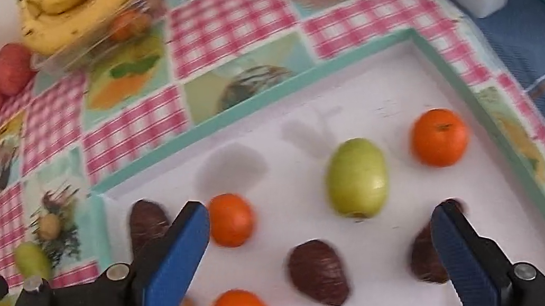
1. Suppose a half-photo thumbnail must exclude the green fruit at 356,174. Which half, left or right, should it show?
left
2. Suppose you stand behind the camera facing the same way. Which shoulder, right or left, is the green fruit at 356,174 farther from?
left
